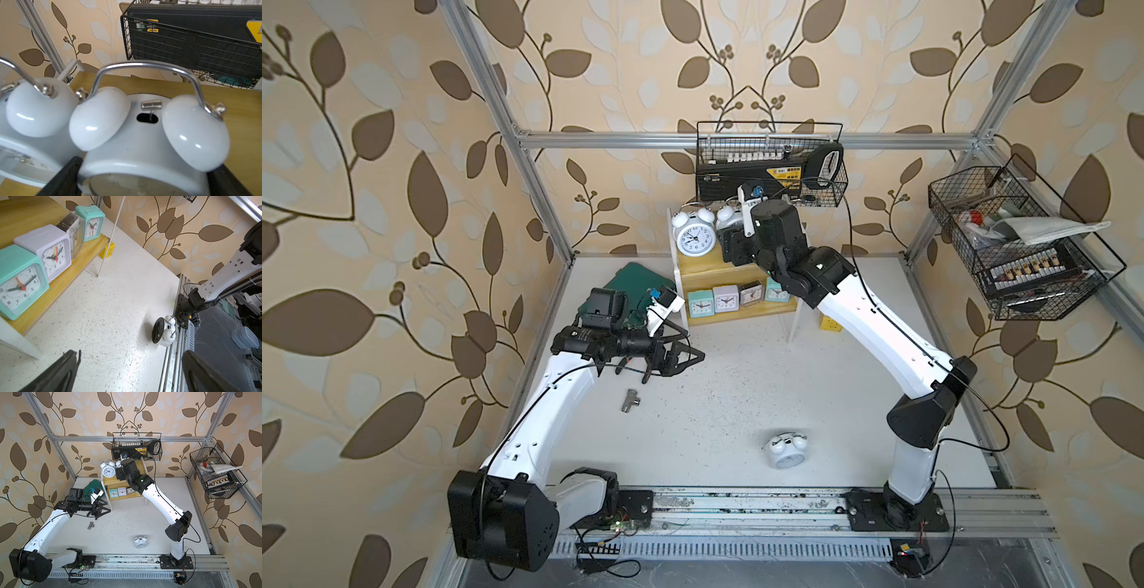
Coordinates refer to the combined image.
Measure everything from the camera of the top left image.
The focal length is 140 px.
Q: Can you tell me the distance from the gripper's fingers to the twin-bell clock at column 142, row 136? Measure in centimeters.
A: 3.8 cm
